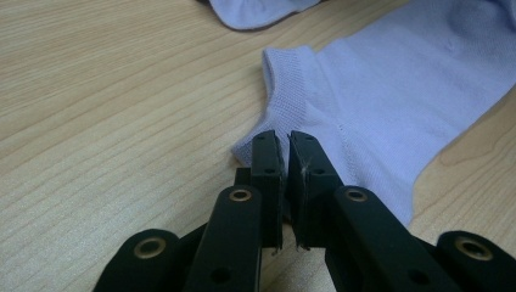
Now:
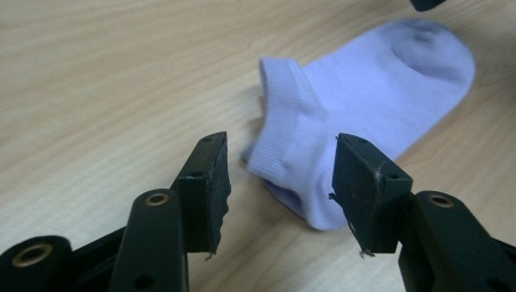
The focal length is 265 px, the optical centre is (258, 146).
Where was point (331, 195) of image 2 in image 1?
hidden
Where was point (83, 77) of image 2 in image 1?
[50, 55]
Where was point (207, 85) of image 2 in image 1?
[205, 65]
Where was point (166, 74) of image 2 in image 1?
[154, 52]
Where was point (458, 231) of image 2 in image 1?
on the gripper
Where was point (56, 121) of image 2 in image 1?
[10, 109]
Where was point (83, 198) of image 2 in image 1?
[38, 211]
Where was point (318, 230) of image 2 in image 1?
hidden
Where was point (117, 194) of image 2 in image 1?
[85, 204]
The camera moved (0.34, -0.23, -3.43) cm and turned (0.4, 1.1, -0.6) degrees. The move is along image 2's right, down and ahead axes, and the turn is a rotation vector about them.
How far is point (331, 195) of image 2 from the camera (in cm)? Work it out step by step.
Match in image 1: hidden, so can't triangulate
Depth ≈ 12.3 cm
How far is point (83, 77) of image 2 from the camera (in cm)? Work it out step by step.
Match in image 1: (50, 55)
Lens distortion: small
Without the rotation = (50, 55) rotated by (-0.4, -1.1, 0.6) degrees = (43, 53)
Parallax in x = 43 − 83 = -40 px
Pixels from centre = 43 − 258 = -215 px
Depth = (focal length × move right − pixels from centre × move ahead) ÷ parallax = (265 × 0.34 − (-215) × (-3.43)) ÷ (-40) = (90.1 − 737.45) ÷ (-40) = -647.35 ÷ (-40) = 16.2 cm
